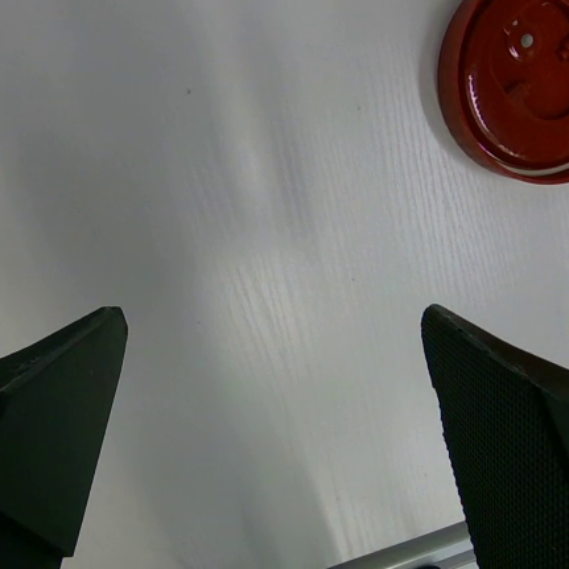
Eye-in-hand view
Query: Along the approach direction, how far must the gripper still advance to reach the red lid at (553, 58), in centimeters? Use a full sentence.
Result: Counting only the direction the gripper points, the red lid at (553, 58) is ahead of the jaw tips by 17.0 centimeters.
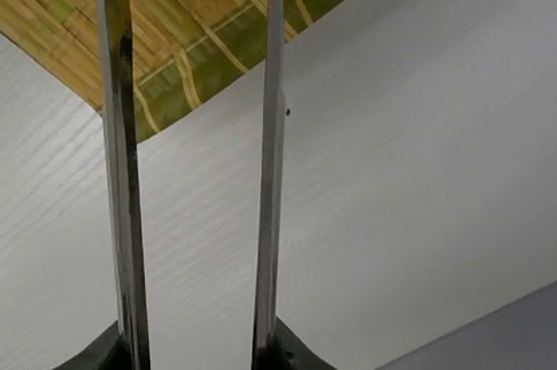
Query: Along the approach direction, how far must the gripper still advance to reach the tray at (169, 19), in centimeters? Use a full sentence.
Result: Counting only the direction the gripper points, the tray at (169, 19) is ahead of the jaw tips by 7.5 centimeters.
